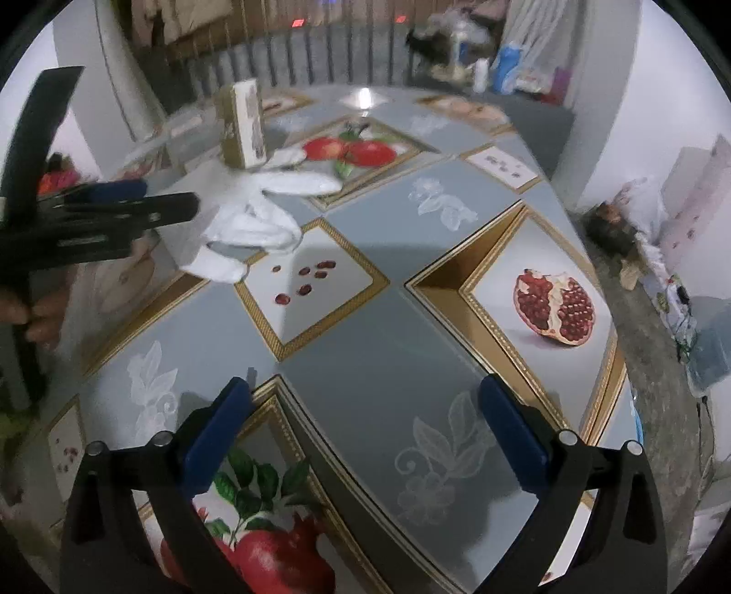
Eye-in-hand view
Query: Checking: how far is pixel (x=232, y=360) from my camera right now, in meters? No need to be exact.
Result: 0.13 m
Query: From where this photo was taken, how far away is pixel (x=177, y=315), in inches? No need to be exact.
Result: 5 in
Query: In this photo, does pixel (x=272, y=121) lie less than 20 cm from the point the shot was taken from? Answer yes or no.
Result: no
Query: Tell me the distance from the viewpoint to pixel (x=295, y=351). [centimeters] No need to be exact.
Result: 13 cm
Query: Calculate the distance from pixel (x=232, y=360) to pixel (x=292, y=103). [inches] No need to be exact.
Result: 15 in
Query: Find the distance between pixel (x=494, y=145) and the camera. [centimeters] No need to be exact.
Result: 24 cm
